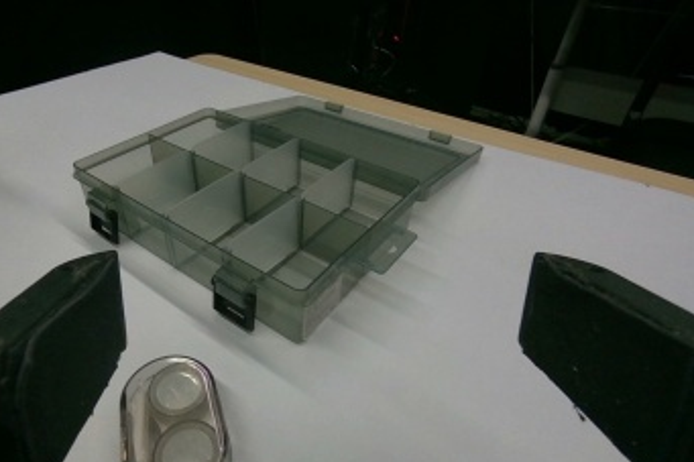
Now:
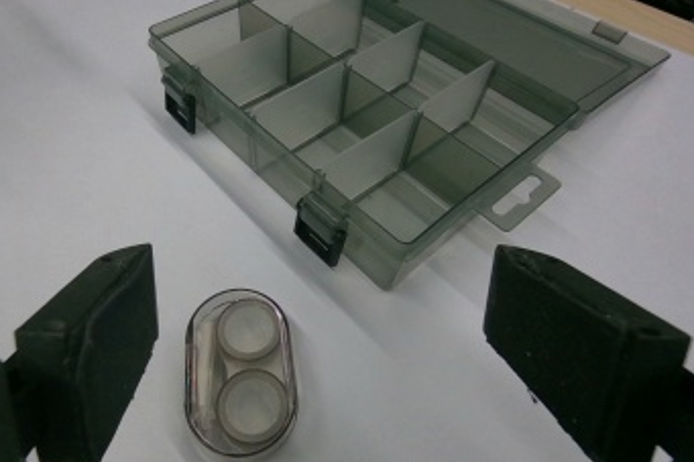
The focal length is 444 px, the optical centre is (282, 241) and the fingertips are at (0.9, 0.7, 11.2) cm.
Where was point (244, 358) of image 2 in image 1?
[176, 413]
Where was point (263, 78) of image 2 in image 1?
[176, 193]
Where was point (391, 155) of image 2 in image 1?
[287, 235]
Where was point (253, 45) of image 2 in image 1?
[164, 167]
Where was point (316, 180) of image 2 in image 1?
[224, 257]
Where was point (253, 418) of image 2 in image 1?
out of view
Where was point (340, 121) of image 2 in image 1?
[245, 219]
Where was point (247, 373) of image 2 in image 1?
[179, 425]
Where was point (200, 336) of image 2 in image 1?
[133, 406]
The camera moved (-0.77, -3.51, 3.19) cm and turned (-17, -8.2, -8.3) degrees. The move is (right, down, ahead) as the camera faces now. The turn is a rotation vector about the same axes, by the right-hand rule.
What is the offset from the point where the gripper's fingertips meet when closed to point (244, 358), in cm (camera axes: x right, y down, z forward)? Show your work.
Same point in image 1: (176, 413)
Lens distortion: small
With the camera's turn undone = (176, 413) rotated by (17, 8.2, 8.3) degrees = (233, 260)
Disparity in y = 260 - 358 = -98 px
Pixels from centre = 260 - 241 = 19 px
Depth = (focal length × move down - pixels from centre × move ahead) / disparity = (444 × (-3.51) - 19 × 3.19) / (-98) = (-1558.44 - 60.61) / (-98) = -1619.05 / (-98) = 16.5 cm
Right of the camera = (x - centre x) × depth / focal length = (244 - 282) × 16.5 / 444 = -1.4 cm
Down from the camera = (y - centre y) × depth / focal length = (358 - 241) × 16.5 / 444 = 4.3 cm
From the fingertips = (right, down, depth) - fingertips = (-1.4, 4.3, 16.5) - (0.9, 0.7, 11.2) = (-2.3, 3.6, 5.3) cm
Between the fingers? no
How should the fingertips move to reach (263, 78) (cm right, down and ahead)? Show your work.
Same point in image 1: (176, 193)
Lens distortion: small
With the camera's turn undone = (176, 193) rotated by (17, 8.2, 8.3) degrees = (254, 43)
Disparity in y = 43 - 78 = -35 px
Pixels from centre = 43 - 241 = -198 px
Depth = (focal length × move down - pixels from centre × move ahead) / disparity = (444 × (-3.51) - (-198) × 3.19) / (-35) = (-1558.44 - (-631.62)) / (-35) = -926.82 / (-35) = 26.5 cm
Right of the camera = (x - centre x) × depth / focal length = (263 - 282) × 26.5 / 444 = -1.1 cm
Down from the camera = (y - centre y) × depth / focal length = (78 - 241) × 26.5 / 444 = -9.7 cm
From the fingertips = (right, down, depth) - fingertips = (-1.1, -9.7, 26.5) - (0.9, 0.7, 11.2) = (-2.0, -10.4, 15.3) cm
Between the fingers? no
